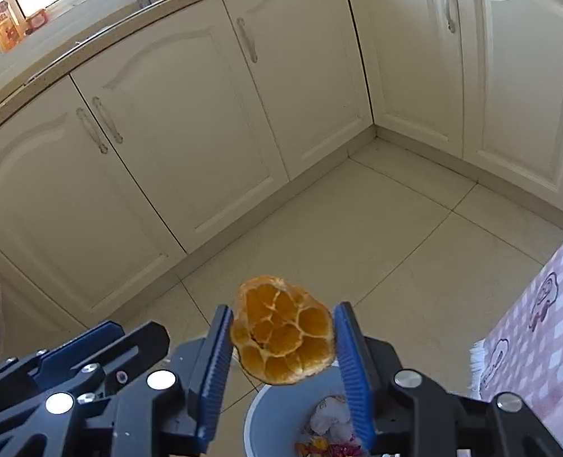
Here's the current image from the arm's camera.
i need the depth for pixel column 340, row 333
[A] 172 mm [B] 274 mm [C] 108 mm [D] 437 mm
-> [C] 108 mm
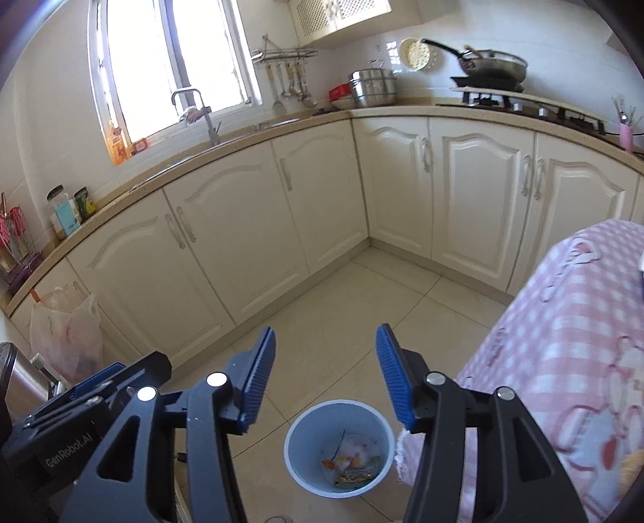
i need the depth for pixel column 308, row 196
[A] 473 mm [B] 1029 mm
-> [B] 1029 mm
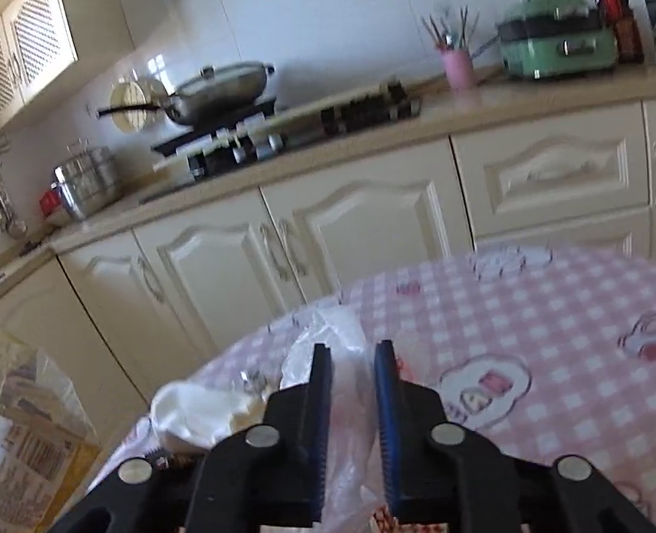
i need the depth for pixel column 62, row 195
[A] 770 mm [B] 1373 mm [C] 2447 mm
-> [B] 1373 mm
